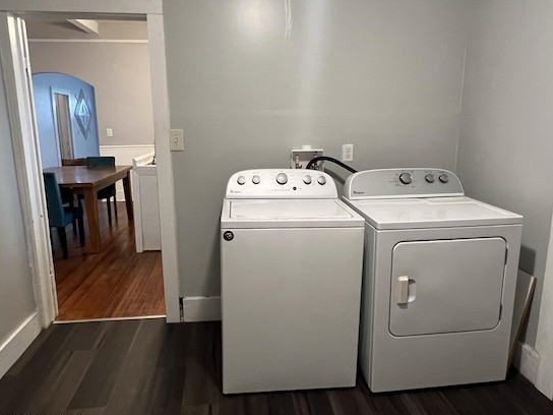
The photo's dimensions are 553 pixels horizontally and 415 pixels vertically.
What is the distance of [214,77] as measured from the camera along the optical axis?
2.22 metres

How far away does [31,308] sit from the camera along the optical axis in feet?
7.54

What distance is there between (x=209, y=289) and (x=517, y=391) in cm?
168

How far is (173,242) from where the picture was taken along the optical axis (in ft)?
7.81

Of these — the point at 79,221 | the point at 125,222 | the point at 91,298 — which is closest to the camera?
the point at 91,298

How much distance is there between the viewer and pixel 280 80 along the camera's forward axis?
89.1 inches

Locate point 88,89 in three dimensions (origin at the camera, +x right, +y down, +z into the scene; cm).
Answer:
(-281, -178, 608)

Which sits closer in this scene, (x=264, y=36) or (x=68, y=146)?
(x=264, y=36)

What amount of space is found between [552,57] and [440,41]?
28.8 inches

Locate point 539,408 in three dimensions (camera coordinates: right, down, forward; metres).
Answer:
(1.12, 0.86, 1.71)

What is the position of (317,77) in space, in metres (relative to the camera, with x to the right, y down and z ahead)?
(0.24, -0.74, 2.28)

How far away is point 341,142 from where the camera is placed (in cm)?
237

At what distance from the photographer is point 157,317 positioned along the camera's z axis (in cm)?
254

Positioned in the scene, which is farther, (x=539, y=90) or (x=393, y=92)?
(x=393, y=92)

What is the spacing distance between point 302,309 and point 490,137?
138cm

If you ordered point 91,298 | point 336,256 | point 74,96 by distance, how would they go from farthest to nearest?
point 74,96
point 91,298
point 336,256

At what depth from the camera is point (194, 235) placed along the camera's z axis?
2.41 meters

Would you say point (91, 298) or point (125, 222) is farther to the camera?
point (125, 222)

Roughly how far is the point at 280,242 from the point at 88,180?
2737mm

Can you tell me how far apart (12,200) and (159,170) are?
0.75 meters

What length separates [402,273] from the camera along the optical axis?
1.70 meters

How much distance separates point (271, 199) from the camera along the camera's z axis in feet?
6.93

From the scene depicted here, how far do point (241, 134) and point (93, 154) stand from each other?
4.81 m
